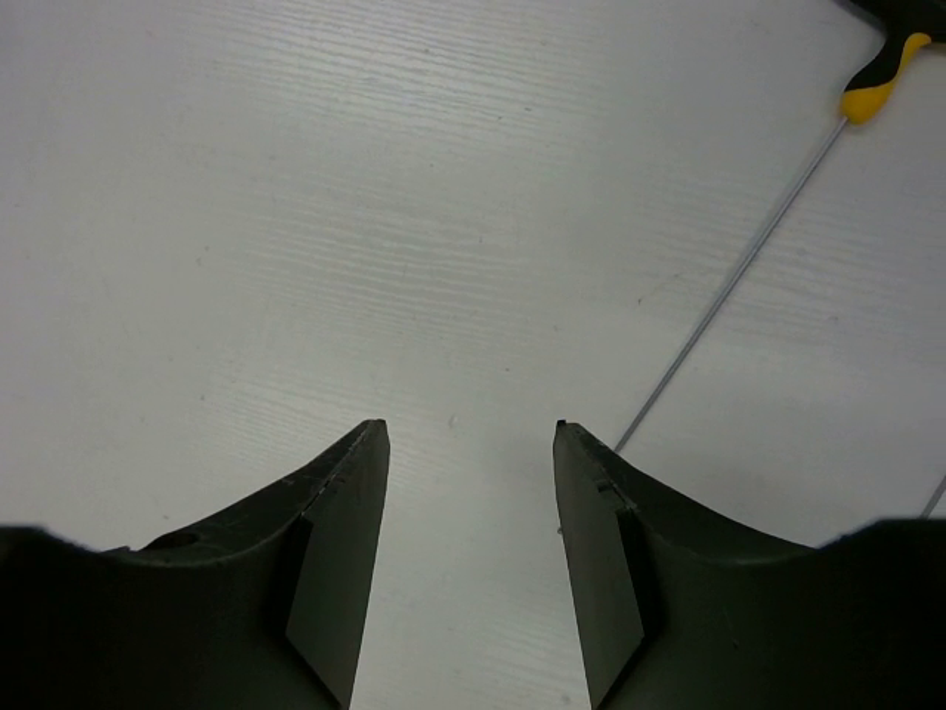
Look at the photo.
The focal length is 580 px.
**Am I, at my fingertips, closer than 33cm to the thin grey rod located at (760, 237)?**
Yes

